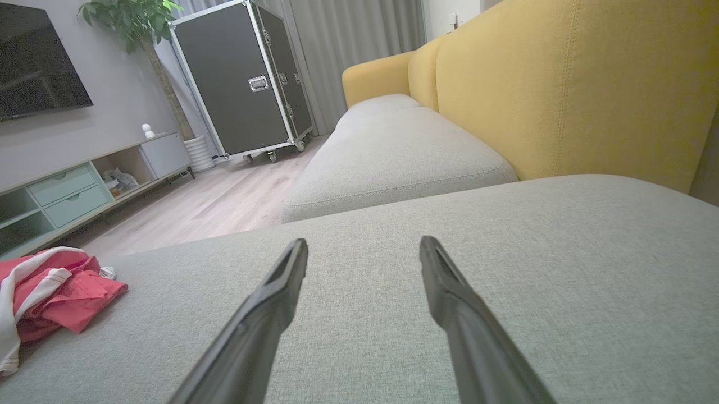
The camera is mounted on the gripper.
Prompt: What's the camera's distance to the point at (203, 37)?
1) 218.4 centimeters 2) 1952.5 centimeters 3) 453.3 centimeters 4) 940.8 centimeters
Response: 1)

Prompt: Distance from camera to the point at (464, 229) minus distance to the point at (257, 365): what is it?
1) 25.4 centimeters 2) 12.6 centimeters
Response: 1)

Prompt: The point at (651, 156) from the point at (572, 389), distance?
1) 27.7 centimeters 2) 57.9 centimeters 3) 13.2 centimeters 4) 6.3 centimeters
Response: 2)

